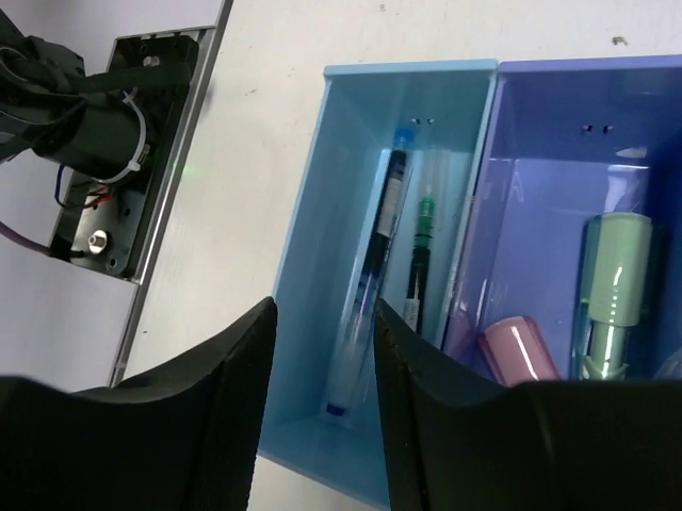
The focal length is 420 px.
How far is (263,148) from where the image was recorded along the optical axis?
0.289 m

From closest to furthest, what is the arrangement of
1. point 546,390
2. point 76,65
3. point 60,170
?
point 546,390 → point 76,65 → point 60,170

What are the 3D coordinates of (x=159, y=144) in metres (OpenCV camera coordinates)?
(-0.140, -0.091, 0.320)

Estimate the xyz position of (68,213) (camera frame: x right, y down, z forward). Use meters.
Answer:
(-0.236, -0.042, 0.358)

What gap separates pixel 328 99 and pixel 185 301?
0.582 feet

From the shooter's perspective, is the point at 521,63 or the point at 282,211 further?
the point at 282,211

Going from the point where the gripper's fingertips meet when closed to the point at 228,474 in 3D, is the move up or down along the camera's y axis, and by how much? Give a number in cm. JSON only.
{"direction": "down", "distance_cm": 2.8}

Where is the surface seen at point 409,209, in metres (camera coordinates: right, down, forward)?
(0.038, -0.029, 0.231)

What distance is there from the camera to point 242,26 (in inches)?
12.65

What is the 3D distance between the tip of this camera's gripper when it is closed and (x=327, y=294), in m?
0.068

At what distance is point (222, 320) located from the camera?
274 millimetres

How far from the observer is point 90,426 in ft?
0.145

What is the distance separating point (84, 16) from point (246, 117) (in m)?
0.265

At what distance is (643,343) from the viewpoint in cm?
17.1

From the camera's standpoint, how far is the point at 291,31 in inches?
11.77

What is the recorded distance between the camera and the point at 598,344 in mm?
175

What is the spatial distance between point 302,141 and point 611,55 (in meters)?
0.177

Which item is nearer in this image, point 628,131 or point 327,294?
point 628,131

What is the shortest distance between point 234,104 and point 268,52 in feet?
0.148

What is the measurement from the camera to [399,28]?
0.858 feet

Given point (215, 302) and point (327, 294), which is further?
point (215, 302)

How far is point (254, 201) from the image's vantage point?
282 mm

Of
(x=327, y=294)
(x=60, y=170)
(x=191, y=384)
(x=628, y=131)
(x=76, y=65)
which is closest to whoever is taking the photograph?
(x=191, y=384)

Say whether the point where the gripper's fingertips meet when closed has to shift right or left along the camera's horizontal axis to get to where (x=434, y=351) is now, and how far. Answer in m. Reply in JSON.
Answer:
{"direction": "right", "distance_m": 0.028}

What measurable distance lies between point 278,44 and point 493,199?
0.213 m

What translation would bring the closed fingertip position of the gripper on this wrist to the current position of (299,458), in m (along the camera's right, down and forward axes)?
(-0.010, 0.061, 0.014)

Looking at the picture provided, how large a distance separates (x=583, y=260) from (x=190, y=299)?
0.786ft
